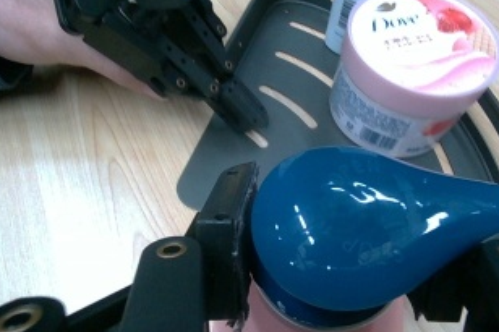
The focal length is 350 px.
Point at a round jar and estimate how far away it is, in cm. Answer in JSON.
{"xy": [422, 62], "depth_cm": 20.2}
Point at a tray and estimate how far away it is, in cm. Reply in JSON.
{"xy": [281, 54], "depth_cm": 29.4}
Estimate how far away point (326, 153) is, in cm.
8.4
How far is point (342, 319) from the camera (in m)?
0.084
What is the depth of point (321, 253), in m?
0.072
